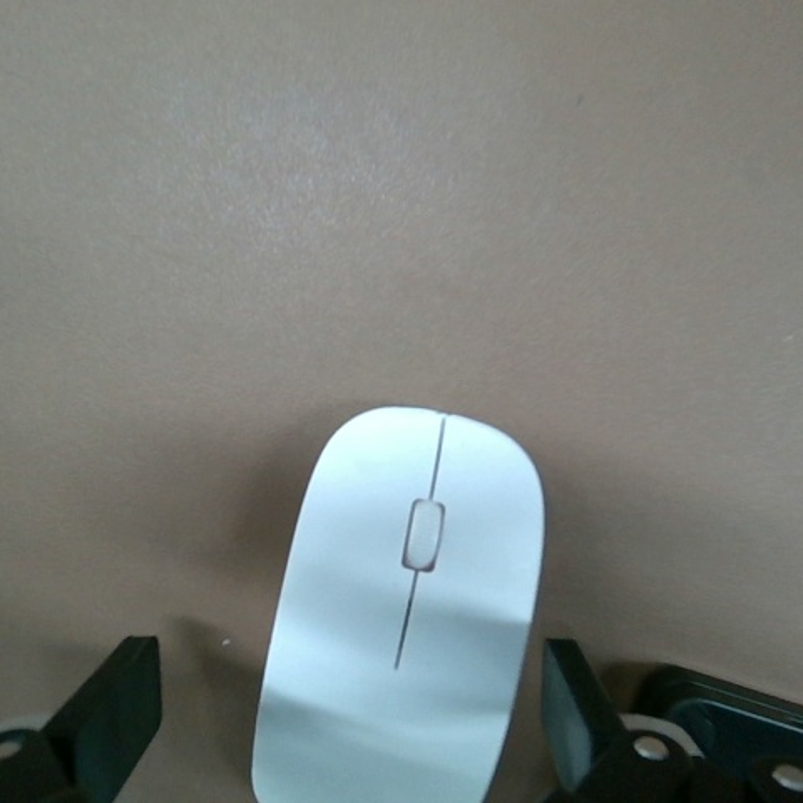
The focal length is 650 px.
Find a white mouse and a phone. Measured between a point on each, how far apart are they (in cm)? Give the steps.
White mouse: at (400, 628), depth ~ 14.7 cm
Phone: at (740, 726), depth ~ 15.7 cm
Offset across the image ~ 8.8 cm
Depth offset = 15.7 - 14.7 = 1.0 cm
Straight-line distance = sqrt(offset across the image**2 + depth offset**2) = sqrt(8.8**2 + 1.0**2) = 8.9 cm
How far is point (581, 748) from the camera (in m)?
0.116
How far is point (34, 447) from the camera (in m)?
0.164
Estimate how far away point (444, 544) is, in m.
0.147
